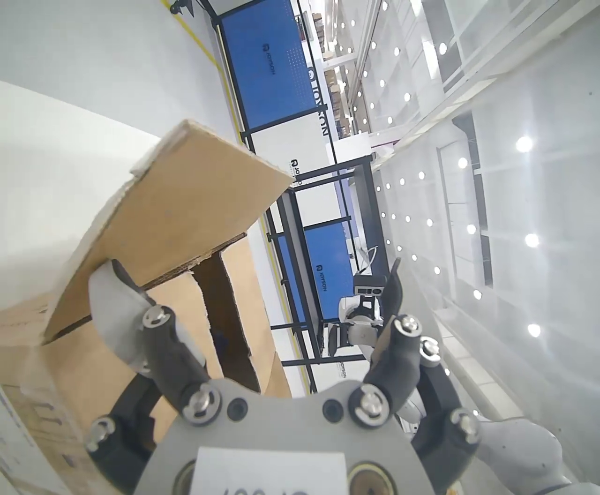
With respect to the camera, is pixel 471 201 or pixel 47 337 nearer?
pixel 47 337

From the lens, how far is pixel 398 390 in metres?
0.061

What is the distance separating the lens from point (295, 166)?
2.947 metres

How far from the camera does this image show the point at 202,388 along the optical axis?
5.8cm

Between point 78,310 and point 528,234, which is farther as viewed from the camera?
point 528,234

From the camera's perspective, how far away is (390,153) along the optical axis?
17.242 feet

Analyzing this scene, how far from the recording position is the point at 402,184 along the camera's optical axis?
18.839 ft

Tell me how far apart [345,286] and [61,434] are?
10.486 ft

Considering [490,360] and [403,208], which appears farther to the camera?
[403,208]

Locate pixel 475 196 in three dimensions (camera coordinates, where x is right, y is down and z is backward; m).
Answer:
(3.639, -1.059, -4.151)

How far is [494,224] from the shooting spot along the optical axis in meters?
3.827

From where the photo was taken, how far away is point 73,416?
10.0 centimetres

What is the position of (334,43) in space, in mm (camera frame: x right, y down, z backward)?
(936, -4034, -4131)

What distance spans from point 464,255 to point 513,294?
44.91 inches

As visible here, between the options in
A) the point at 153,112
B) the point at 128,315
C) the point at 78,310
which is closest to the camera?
the point at 128,315

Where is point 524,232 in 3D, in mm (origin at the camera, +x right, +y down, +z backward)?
(3754, -306, -3293)

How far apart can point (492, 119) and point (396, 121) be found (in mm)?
1932

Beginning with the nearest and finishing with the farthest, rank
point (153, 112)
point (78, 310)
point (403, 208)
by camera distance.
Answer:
point (78, 310) → point (153, 112) → point (403, 208)

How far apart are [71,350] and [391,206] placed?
22.617 ft

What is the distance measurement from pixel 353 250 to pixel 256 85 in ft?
8.173

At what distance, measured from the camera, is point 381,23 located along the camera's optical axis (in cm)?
392.4

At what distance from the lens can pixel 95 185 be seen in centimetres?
29.7

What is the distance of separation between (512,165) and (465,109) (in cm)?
141.3
